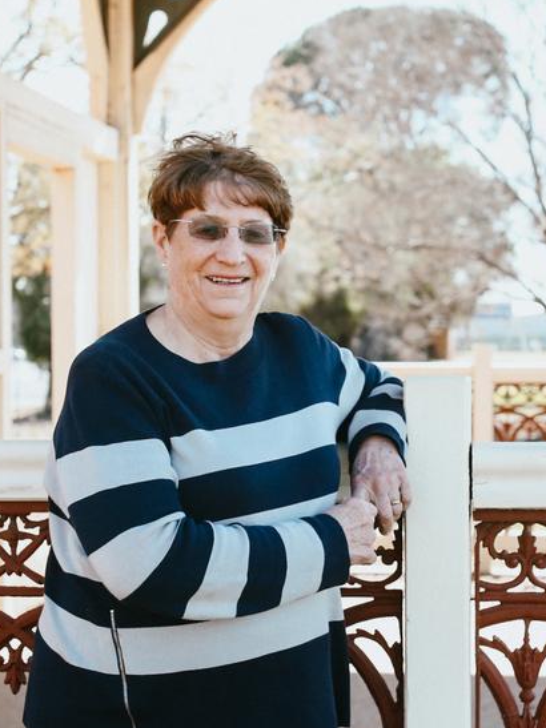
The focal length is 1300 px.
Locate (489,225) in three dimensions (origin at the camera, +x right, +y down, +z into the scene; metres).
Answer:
(3.05, -1.95, 18.36)

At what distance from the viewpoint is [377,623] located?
6532 mm

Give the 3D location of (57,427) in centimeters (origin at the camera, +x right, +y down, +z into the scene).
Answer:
(-30, 9, 183)

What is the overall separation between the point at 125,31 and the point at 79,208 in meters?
1.20

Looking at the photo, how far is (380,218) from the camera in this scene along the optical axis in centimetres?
1992

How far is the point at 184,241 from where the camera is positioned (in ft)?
6.21

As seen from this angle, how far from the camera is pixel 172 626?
182 centimetres

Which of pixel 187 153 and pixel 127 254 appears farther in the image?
pixel 127 254

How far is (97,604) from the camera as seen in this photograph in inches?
71.7

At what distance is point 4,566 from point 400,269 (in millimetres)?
17712

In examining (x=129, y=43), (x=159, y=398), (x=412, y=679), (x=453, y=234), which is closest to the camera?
(x=159, y=398)

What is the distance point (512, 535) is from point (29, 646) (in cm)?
640

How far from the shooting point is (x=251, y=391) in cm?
189

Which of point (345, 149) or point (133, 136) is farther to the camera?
point (345, 149)

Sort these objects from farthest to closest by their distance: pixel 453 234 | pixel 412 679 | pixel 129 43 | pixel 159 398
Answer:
pixel 453 234 → pixel 129 43 → pixel 412 679 → pixel 159 398

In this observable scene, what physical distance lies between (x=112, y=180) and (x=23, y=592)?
597cm

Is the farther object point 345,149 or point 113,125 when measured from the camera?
point 345,149

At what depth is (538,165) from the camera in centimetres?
1763

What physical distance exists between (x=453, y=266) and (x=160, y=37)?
38.0ft

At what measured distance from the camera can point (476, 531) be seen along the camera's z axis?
2259 mm

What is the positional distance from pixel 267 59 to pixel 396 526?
2007 cm

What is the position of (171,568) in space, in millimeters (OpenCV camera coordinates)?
(-135, 272, 1717)

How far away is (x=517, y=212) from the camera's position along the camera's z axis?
18.2 metres
